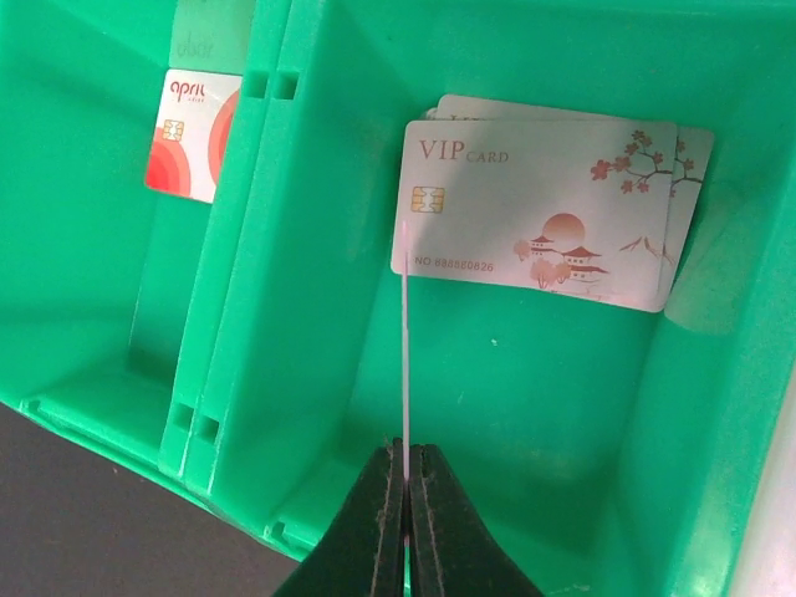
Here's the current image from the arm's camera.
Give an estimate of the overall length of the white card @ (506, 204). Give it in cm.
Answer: Roughly 8.5 cm.
